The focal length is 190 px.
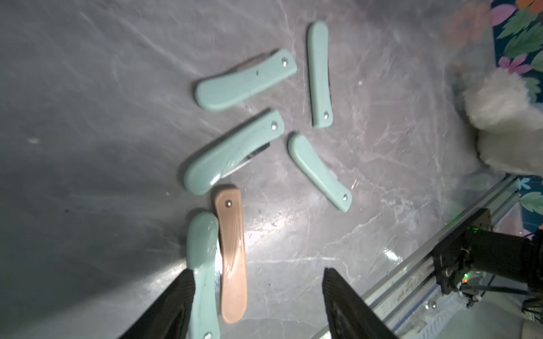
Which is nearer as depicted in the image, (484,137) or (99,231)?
(99,231)

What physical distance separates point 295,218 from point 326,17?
205mm

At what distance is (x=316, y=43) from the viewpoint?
0.636ft

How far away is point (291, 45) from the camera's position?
18.5 centimetres

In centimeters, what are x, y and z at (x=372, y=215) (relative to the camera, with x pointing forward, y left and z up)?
(23.4, -13.5, -5.2)

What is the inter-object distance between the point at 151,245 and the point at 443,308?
42.4 centimetres

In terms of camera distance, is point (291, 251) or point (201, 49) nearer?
point (201, 49)

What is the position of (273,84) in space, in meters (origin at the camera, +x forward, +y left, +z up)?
(0.170, -0.009, 0.073)

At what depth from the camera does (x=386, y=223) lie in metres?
0.25

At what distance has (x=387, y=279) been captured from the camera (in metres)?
0.24

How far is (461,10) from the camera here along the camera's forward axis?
0.35 metres

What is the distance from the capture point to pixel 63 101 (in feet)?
0.38

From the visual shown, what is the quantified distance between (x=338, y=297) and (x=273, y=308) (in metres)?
0.12

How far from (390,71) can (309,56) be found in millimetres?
139

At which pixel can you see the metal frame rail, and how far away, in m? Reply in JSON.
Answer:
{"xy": [426, 279], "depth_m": 0.279}

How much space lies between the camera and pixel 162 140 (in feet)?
0.45

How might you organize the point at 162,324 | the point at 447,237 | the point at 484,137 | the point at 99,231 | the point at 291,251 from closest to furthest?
the point at 162,324 → the point at 99,231 → the point at 291,251 → the point at 447,237 → the point at 484,137

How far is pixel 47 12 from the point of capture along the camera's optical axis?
11.2 cm
